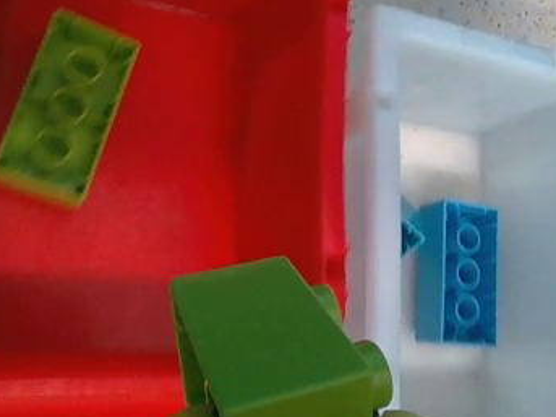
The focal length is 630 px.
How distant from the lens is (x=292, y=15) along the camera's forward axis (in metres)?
0.228

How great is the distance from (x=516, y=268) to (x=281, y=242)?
0.428 feet

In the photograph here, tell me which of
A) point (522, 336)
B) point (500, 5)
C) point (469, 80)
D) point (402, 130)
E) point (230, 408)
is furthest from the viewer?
point (500, 5)

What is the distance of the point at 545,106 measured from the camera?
275 mm

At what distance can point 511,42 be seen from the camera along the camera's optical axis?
23.8cm

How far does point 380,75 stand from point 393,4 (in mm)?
124

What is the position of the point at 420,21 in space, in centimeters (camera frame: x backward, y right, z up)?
(-22.2, 5.0, 6.6)

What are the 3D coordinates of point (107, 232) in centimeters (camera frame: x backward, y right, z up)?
(-24.3, -6.5, -0.9)

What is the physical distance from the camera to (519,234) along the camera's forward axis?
291 mm

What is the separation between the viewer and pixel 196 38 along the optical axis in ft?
0.878

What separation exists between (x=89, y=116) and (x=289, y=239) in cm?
8.5

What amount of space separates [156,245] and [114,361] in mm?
53

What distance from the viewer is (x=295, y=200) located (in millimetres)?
214

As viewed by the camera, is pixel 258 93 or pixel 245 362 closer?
pixel 245 362

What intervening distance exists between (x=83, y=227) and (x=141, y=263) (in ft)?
0.085

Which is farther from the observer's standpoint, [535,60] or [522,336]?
[522,336]

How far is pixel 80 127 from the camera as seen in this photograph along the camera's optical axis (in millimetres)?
226

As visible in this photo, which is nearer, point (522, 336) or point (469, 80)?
point (469, 80)

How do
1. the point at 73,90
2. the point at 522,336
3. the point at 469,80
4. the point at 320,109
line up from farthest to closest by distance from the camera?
the point at 522,336, the point at 469,80, the point at 73,90, the point at 320,109

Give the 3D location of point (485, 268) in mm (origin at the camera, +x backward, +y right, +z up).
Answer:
(-285, 95, -27)

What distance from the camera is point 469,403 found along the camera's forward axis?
298 mm

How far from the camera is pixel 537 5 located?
36.0 cm

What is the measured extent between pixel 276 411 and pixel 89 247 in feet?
0.594
